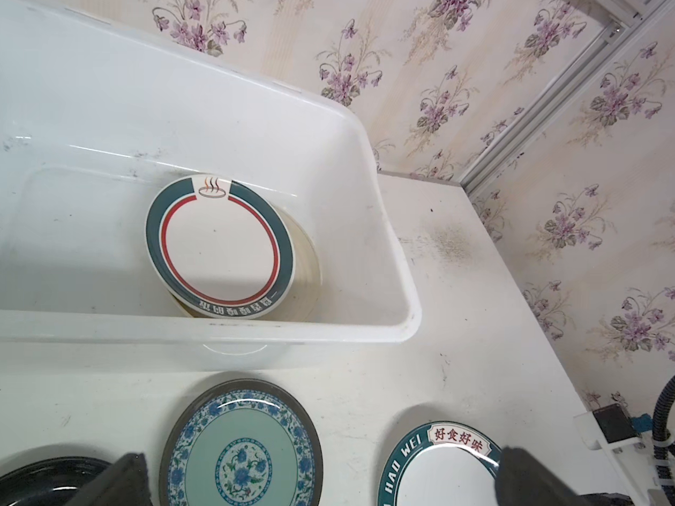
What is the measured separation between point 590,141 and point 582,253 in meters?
0.203

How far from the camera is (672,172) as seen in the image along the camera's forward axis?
62.1cm

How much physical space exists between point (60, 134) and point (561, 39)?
79.7 cm

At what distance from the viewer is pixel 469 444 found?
47.1 cm

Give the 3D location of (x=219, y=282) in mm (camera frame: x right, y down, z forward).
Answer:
(-136, 32, 408)

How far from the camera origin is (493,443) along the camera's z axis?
0.492m

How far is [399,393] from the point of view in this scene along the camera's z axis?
0.463 meters

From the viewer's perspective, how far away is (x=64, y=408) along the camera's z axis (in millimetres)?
295

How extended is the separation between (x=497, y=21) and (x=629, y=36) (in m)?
0.255

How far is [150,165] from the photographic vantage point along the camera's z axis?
0.463 m

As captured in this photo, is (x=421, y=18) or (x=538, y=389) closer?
(x=421, y=18)

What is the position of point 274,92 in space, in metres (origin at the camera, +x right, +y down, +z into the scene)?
(-0.078, -0.181, 0.441)

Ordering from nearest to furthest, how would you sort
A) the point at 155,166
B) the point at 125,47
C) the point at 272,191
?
1. the point at 125,47
2. the point at 155,166
3. the point at 272,191

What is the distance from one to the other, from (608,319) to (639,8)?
495mm

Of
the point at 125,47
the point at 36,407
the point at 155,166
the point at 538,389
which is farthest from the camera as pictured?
the point at 538,389

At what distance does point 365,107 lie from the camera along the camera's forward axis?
0.652 metres

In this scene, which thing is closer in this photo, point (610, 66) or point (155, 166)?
point (155, 166)

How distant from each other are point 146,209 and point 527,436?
603 mm

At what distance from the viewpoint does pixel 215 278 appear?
1.334 feet

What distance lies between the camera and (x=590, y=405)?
706mm

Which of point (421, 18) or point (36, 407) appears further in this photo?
point (421, 18)

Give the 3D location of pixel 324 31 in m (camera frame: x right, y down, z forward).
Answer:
(-0.020, -0.296, 0.527)

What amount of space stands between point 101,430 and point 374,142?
0.611 metres
